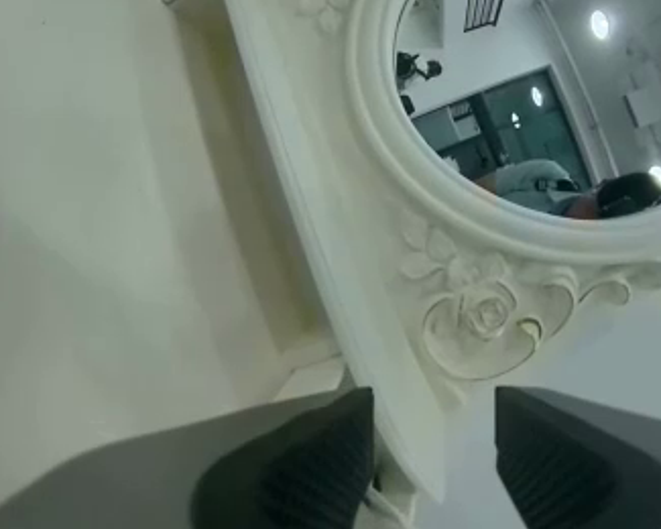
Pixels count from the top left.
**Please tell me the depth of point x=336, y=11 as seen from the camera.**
11.9 inches

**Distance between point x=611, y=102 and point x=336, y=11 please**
211.2 inches

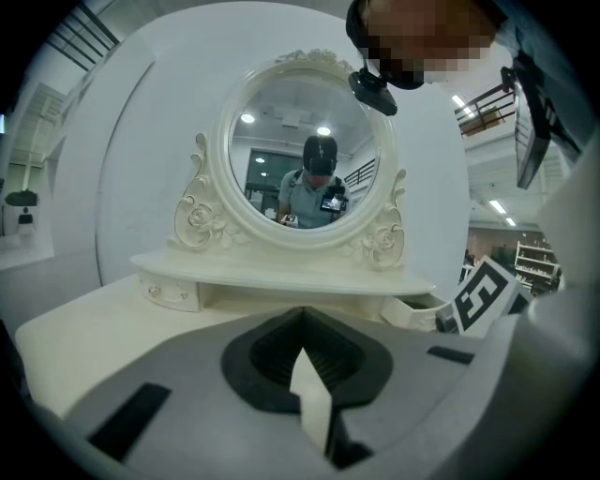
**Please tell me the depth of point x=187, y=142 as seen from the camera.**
11.0 inches

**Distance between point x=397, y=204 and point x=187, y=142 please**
24.5 inches

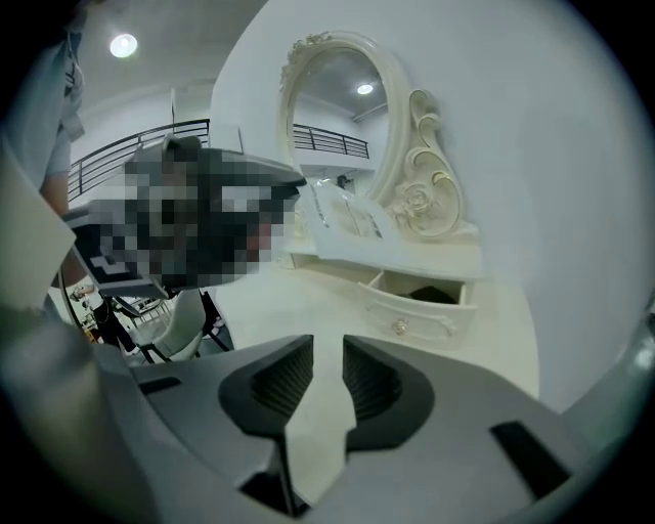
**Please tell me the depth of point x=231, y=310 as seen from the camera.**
15.0 inches

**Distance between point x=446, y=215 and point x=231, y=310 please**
22.5 inches

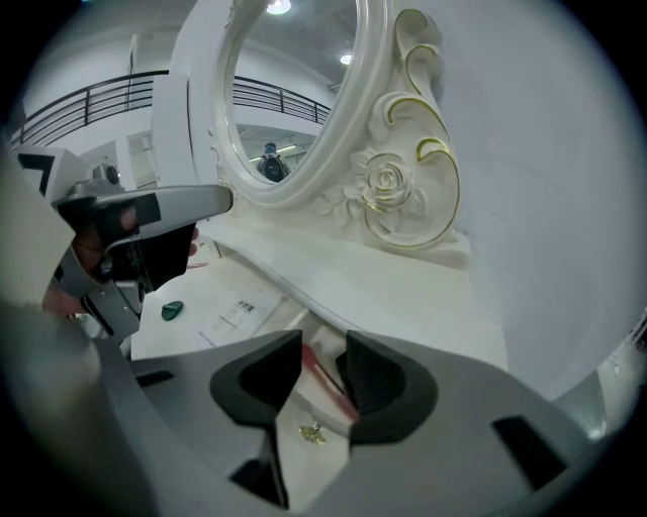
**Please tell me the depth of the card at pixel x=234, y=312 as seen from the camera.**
9.2 inches

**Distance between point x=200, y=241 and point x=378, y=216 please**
21.4 inches

